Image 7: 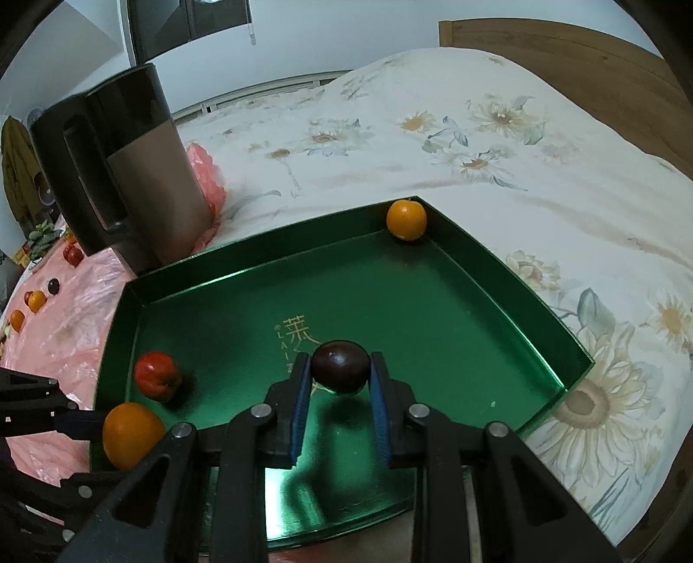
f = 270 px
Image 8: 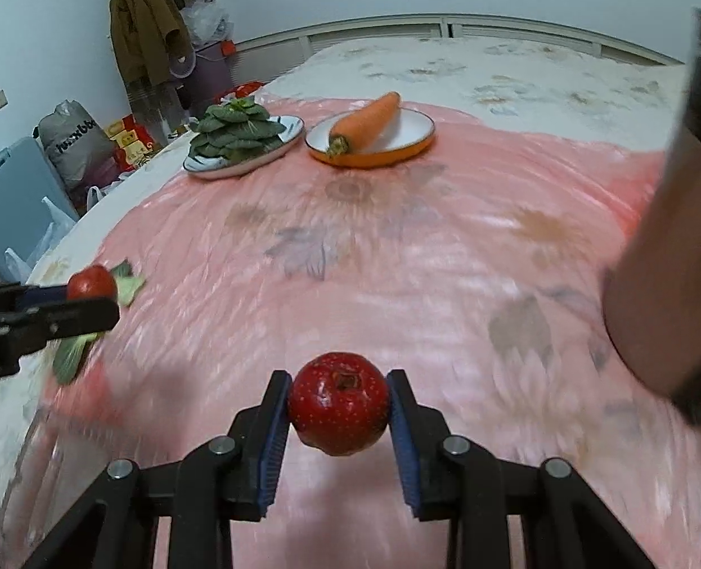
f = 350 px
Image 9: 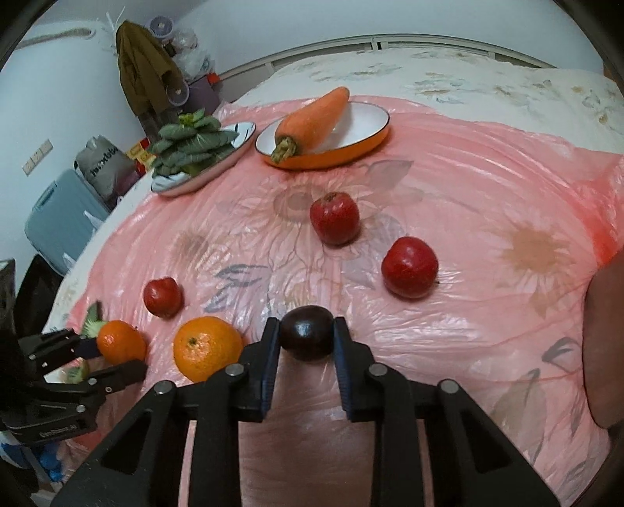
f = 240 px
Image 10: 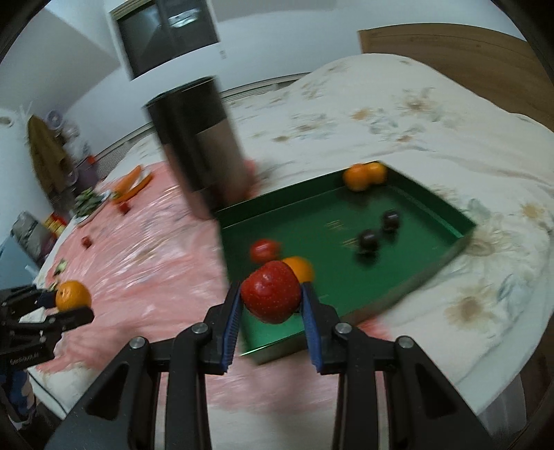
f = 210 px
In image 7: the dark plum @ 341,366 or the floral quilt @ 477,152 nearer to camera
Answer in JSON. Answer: {"result": "dark plum"}
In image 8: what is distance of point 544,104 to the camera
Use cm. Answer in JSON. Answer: {"result_cm": 48.3}
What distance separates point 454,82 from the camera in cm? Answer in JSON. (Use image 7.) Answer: {"result_cm": 45.7}
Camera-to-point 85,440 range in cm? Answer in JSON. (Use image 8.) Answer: {"result_cm": 18.9}
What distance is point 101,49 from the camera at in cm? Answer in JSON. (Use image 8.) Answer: {"result_cm": 113.6}
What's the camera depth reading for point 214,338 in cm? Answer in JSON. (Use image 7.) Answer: {"result_cm": 18.1}
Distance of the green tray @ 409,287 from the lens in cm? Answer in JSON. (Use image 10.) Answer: {"result_cm": 16.6}
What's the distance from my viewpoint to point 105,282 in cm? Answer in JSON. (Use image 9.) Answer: {"result_cm": 21.5}
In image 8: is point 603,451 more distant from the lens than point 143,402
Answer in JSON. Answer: {"result": false}
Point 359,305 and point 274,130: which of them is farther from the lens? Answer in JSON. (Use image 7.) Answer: {"result": "point 274,130"}
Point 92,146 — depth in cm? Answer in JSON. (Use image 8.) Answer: {"result_cm": 110.7}
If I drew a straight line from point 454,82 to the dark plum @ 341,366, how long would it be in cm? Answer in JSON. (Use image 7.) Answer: {"result_cm": 70.1}
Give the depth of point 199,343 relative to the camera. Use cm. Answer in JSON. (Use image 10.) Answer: {"result_cm": 7.0}
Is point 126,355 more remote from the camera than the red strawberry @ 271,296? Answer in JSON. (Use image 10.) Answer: {"result": false}
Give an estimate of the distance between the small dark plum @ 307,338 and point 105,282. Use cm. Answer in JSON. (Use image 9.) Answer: {"result_cm": 26.6}
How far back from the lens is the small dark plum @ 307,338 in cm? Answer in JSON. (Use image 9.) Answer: {"result_cm": 10.7}
